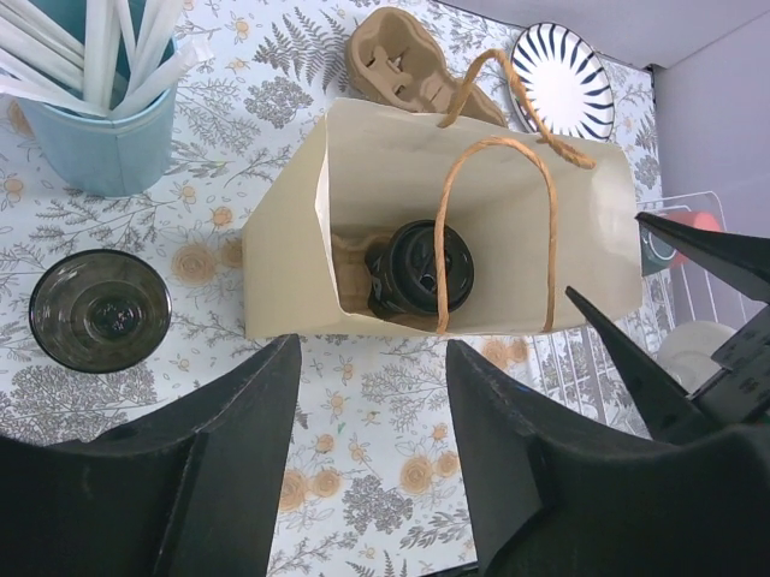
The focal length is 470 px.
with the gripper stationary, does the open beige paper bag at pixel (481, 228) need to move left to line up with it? yes
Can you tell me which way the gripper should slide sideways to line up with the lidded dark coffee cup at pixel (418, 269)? right
